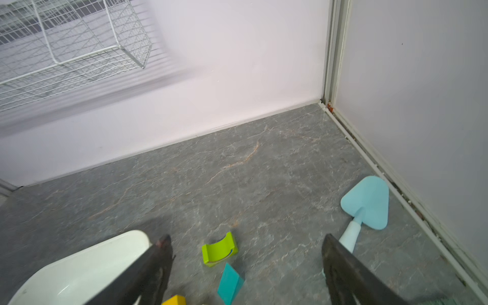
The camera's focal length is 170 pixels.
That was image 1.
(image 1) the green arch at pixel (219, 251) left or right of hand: left
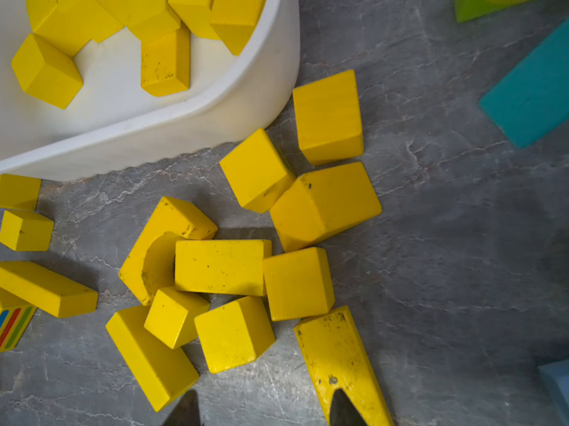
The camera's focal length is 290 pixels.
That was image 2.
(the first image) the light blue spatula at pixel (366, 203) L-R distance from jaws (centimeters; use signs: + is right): +22.3
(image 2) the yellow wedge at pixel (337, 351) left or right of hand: right
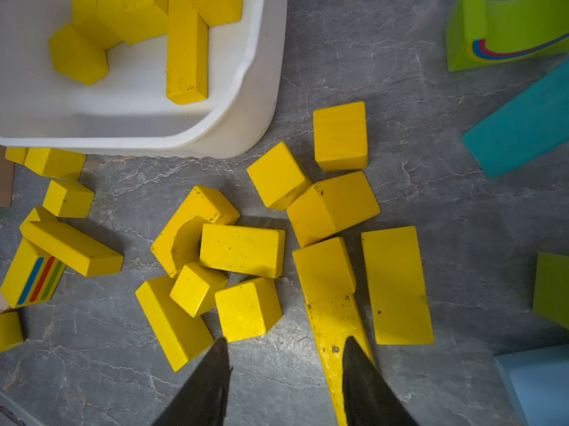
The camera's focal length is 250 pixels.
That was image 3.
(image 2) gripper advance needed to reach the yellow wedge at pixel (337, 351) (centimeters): 4.4
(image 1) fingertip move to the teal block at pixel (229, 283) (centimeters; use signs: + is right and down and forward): (-2.6, +21.0, +8.9)
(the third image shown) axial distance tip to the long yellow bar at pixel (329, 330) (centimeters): 4.2
